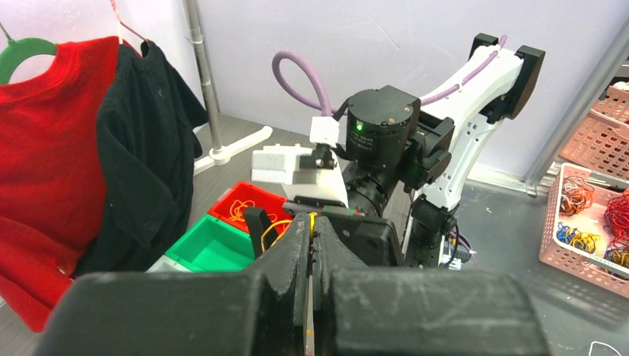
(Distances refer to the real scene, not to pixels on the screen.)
<question>Can you estimate how far the spot at pixel (480, 338) is from the spot at pixel (300, 243)? Roughly is fine.</question>
<answer>76 mm</answer>
<question>Which one's further back, the spot at pixel (202, 44) or the spot at pixel (357, 260)?</question>
<answer>the spot at pixel (202, 44)</answer>
<question>What is the distance between the camera and the spot at pixel (547, 165)? Roughly is fine.</question>
<answer>826 mm</answer>
<question>Could you check which is nearer to the camera, the spot at pixel (300, 243) or the spot at pixel (575, 324)?</question>
<answer>the spot at pixel (300, 243)</answer>
<question>I want the one farther from the camera, the spot at pixel (292, 104) or the spot at pixel (480, 338).</question>
<answer>the spot at pixel (292, 104)</answer>
<question>The spot at pixel (575, 324) from the spot at pixel (547, 165), distance? Roughly is fine.</question>
<answer>396 mm</answer>
<question>How far does the spot at pixel (202, 44) sit from the spot at pixel (292, 104)? Roughly is fine.</question>
<answer>374 mm</answer>
